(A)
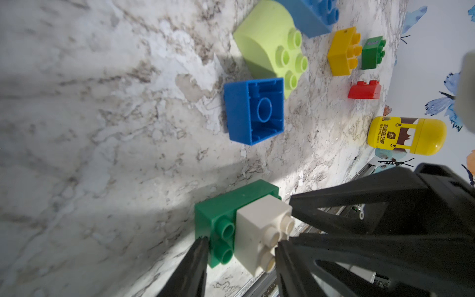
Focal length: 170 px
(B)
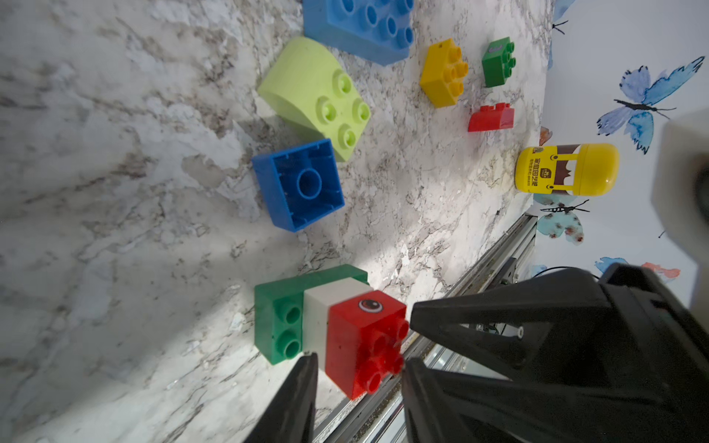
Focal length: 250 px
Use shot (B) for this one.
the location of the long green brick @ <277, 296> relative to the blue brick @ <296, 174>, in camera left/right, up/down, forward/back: 1 cm left, 5 cm down and 1 cm forward
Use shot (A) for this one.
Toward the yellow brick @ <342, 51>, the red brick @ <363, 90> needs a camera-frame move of 8 cm left, 1 cm up and 8 cm back.
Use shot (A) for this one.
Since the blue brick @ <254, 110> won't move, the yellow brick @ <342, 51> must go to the left in the image to meet it.
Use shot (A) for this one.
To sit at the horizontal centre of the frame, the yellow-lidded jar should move left.
